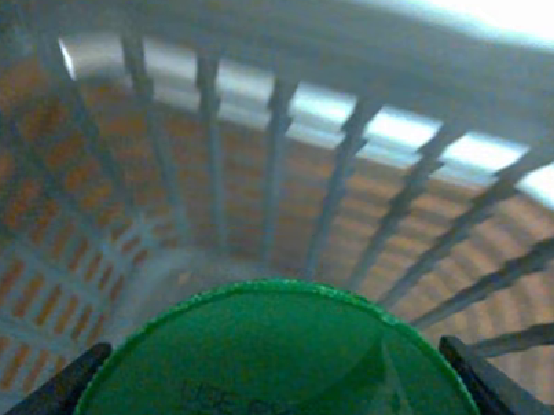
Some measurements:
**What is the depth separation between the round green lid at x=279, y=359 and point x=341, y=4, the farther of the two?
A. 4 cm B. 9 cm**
B.

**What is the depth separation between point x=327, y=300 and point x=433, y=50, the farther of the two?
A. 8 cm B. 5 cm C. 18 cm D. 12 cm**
A.

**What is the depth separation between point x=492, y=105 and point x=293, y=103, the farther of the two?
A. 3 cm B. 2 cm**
A.

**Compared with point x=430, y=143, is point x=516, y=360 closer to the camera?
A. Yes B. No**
B.

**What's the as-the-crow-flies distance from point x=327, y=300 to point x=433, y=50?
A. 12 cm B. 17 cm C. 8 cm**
A.

